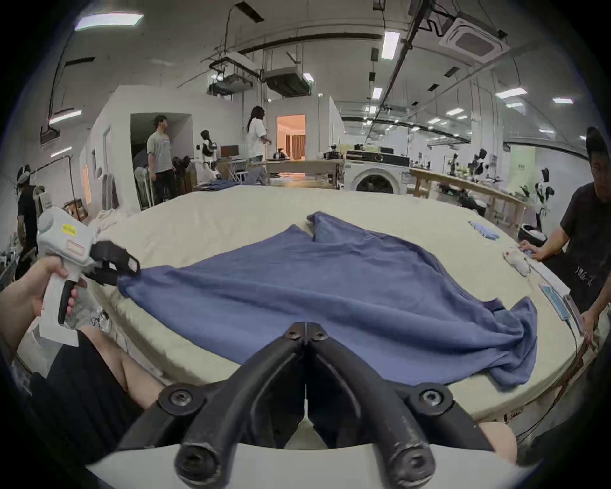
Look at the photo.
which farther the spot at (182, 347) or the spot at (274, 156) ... The spot at (274, 156).
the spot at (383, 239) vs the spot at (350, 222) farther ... The spot at (350, 222).
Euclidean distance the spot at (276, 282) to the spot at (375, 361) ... 7.5 inches.
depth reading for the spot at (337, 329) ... 8.2 inches.
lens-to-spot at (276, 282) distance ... 11.5 inches.
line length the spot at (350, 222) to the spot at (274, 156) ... 137.5 inches.
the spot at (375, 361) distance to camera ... 6.5 inches.
